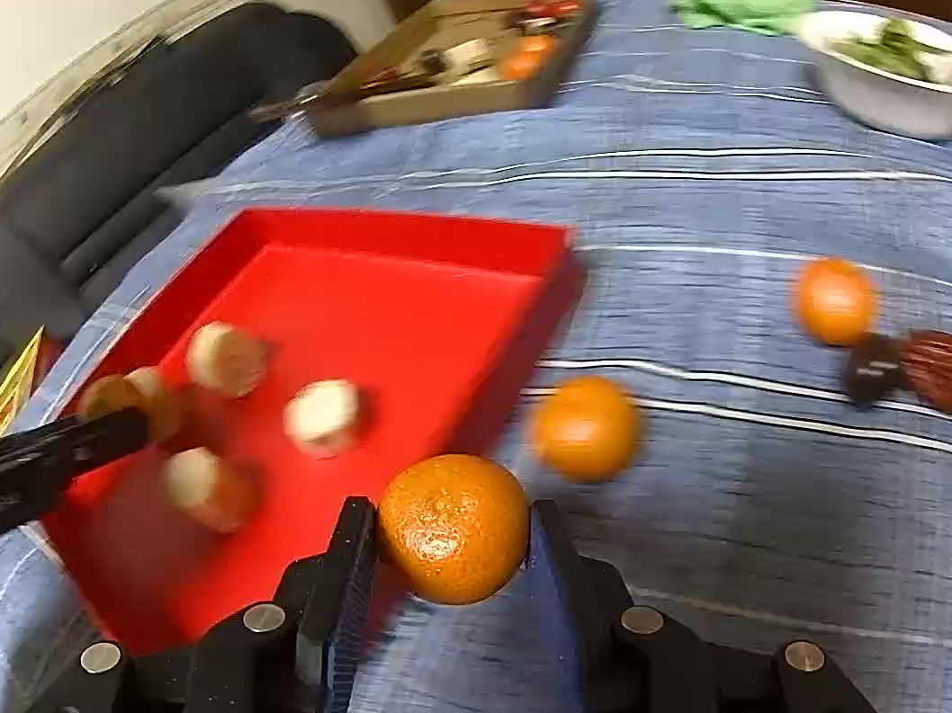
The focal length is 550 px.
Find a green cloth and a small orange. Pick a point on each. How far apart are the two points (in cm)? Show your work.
Green cloth: at (760, 3), depth ≈ 37.6 cm
Small orange: at (451, 513), depth ≈ 10.7 cm
Gap in the image plane ≈ 48.3 cm
Depth gap = 37.6 − 10.7 = 26.9 cm
Straight-line distance = √(gap in the image plane² + depth gap²) = √(48.3² + 26.9²) = 55.3 cm
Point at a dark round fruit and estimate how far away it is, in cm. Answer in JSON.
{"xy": [875, 371], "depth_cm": 14.6}
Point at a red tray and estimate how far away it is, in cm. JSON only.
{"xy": [435, 315], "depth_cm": 25.9}
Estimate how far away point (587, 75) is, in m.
0.40
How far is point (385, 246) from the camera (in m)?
0.29
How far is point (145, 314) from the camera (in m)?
0.30
